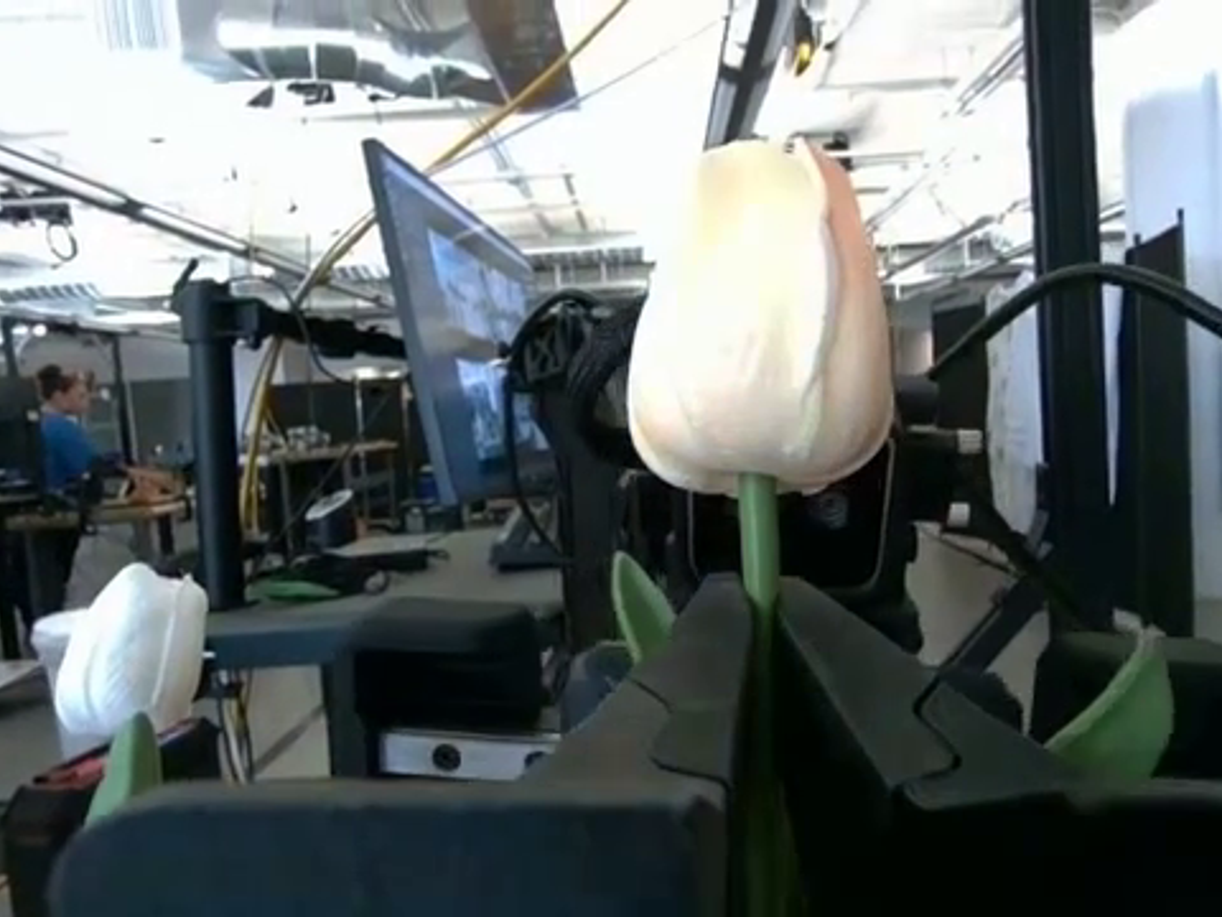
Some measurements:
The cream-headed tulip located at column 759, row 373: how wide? That'd be about 3 centimetres.
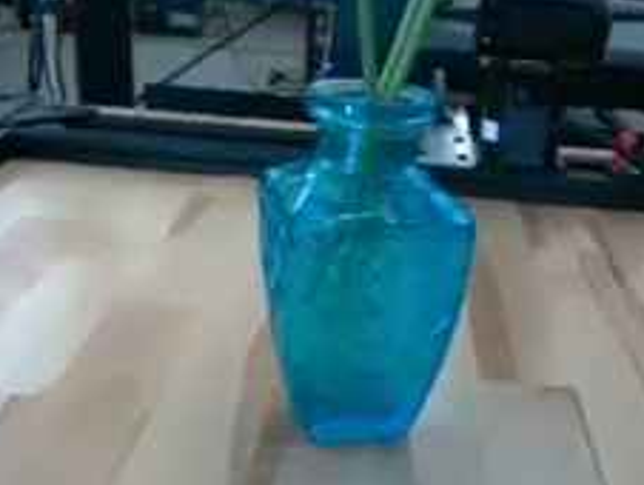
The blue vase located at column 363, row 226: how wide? That'd be about 7 centimetres.
